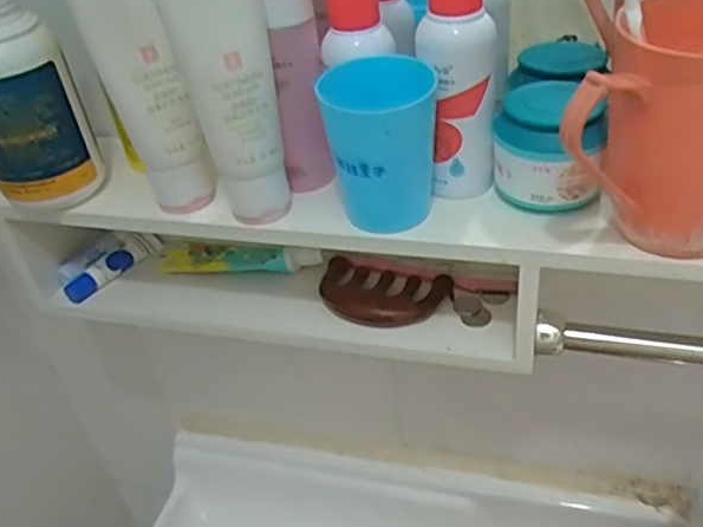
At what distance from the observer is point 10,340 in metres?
0.709

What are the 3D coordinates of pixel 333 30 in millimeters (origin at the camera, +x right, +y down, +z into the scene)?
(-10, -131, 402)

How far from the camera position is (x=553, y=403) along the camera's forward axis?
1.958 ft

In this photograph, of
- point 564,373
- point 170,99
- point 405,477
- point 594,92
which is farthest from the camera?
point 405,477

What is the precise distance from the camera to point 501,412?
62.2cm

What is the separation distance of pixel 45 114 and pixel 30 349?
387 mm

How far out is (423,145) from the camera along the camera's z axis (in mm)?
380

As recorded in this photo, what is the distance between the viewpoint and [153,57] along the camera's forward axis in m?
0.402

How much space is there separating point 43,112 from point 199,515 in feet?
1.474

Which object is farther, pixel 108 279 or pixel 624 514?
pixel 624 514

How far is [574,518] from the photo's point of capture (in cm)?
61.7

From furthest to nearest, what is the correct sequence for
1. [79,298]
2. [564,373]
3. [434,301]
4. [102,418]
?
[102,418], [564,373], [79,298], [434,301]

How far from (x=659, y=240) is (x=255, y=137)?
0.725ft

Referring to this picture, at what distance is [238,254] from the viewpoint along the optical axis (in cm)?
54.8

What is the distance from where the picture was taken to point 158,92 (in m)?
0.407

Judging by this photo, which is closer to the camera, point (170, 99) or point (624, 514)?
point (170, 99)

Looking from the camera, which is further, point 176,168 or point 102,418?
point 102,418

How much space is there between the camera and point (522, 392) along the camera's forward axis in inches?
23.82

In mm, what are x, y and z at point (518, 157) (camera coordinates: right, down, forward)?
(93, -59, 392)

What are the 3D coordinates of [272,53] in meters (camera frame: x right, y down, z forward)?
(-0.043, -0.114, 0.389)

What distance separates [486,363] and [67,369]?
520 mm

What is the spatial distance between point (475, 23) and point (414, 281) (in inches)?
7.22

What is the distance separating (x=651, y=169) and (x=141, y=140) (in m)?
0.280
